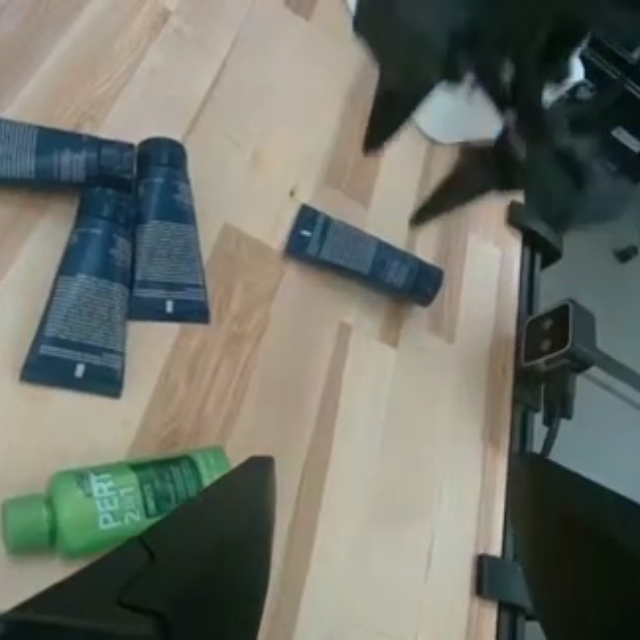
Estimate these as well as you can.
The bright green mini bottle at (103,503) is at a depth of 27.3 cm.
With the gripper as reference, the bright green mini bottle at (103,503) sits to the left.
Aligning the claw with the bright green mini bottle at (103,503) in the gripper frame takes 11.2 cm left and 9.5 cm down.
